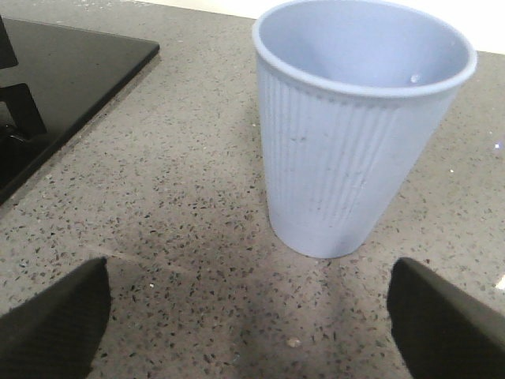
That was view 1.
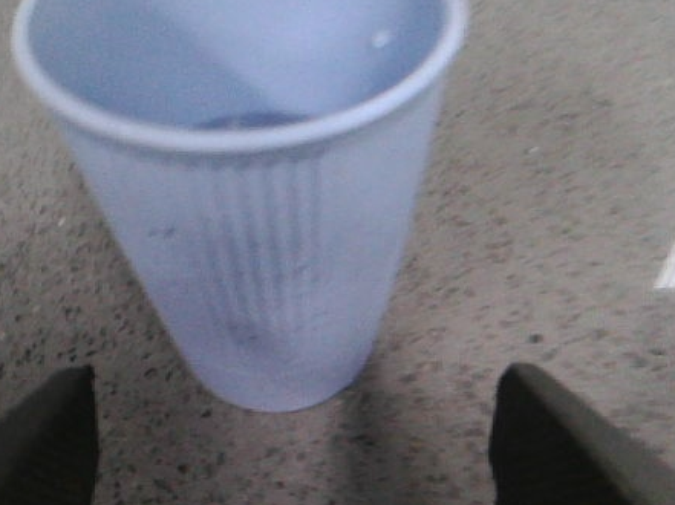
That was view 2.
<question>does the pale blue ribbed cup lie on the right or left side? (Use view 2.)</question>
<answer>left</answer>
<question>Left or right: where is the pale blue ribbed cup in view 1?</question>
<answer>right</answer>
